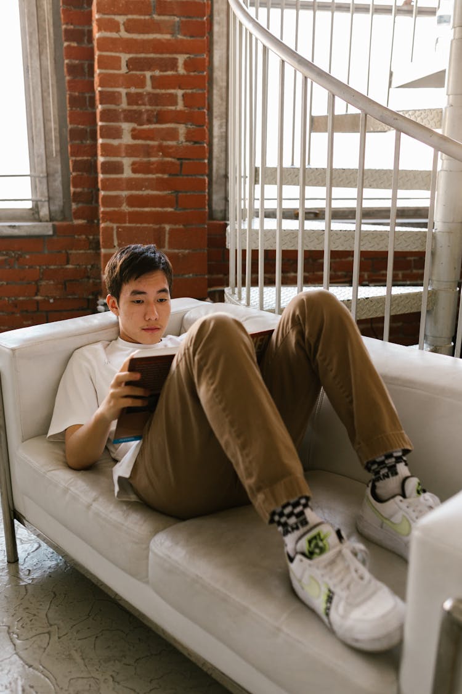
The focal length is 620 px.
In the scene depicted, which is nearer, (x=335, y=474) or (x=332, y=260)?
(x=335, y=474)

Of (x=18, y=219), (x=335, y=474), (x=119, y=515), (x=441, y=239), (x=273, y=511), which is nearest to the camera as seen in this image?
(x=273, y=511)

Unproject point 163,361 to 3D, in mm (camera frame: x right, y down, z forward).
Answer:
(-138, 29, 1269)

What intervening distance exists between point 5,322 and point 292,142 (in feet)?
5.75

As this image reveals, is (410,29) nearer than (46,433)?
No

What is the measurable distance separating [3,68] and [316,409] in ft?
8.37

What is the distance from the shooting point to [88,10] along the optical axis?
297 centimetres

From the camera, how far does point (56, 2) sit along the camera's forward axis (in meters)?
3.01

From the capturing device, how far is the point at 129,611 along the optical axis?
1380 mm

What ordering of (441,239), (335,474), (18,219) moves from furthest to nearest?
(18,219), (441,239), (335,474)

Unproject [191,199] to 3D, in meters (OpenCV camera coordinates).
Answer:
(-0.18, -0.68, 2.86)

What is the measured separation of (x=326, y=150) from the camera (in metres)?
3.57

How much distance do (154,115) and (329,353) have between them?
6.11 ft

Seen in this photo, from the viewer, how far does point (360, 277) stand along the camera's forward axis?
354 centimetres

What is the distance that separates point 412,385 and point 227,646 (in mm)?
684

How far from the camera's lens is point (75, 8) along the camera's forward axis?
2955 millimetres

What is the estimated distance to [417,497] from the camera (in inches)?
46.1

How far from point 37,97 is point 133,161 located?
75 centimetres

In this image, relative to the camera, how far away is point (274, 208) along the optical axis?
3268mm

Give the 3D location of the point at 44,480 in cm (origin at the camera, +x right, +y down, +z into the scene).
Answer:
(-46, 33, 154)

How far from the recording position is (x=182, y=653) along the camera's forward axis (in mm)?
1417

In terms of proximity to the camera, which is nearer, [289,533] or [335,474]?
[289,533]

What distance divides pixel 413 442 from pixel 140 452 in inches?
23.9
